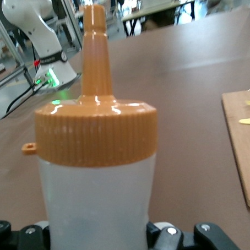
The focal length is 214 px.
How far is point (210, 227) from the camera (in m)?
0.103
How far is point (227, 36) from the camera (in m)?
0.963
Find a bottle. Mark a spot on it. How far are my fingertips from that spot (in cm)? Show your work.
Where the fingertips would meet: at (108, 210), depth ≈ 16.4 cm
Bottle: at (96, 182), depth ≈ 7.3 cm
Ahead = object depth - fingertip depth = 7.3 - 16.4 = -9.1 cm
Right of the fingertips ≈ 0.2 cm
Down from the fingertips ≈ -4.3 cm
Straight-line distance = √(ahead² + right² + down²) = √((-9.1)² + 0.2² + (-4.3)²) = 10.1 cm
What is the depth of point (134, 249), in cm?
9.2
